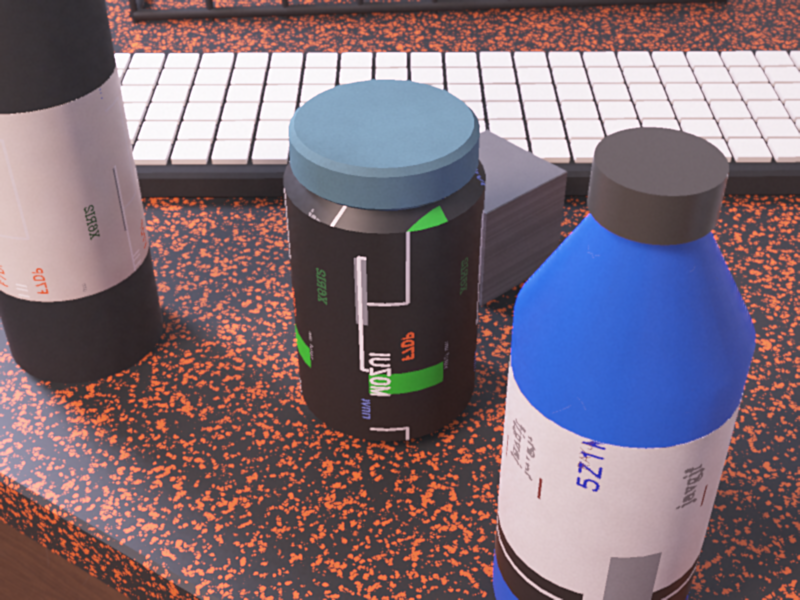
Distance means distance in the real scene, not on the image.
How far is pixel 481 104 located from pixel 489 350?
17.1cm

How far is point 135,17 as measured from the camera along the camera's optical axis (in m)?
0.66

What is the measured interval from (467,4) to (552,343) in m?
0.46

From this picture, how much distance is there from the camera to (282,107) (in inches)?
21.46

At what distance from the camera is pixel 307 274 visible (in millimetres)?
347

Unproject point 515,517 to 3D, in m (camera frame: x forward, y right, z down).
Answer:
(0.299, 0.032, 0.060)

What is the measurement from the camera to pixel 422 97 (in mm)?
347

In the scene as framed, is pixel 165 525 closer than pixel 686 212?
No

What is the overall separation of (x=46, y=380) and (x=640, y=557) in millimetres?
239

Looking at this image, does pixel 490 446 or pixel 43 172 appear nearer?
pixel 43 172

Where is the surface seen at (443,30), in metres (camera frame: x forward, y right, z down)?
(0.656, 0.026, -0.164)

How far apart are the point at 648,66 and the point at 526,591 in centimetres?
35.7

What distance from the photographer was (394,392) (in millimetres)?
363

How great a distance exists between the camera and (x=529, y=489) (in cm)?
28.6

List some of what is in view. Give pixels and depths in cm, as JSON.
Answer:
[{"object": "bottle", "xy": [623, 383], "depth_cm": 24.8}]

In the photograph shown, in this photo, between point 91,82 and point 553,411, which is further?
point 91,82

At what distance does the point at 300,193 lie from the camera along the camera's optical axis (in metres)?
0.34

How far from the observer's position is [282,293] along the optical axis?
0.45 metres
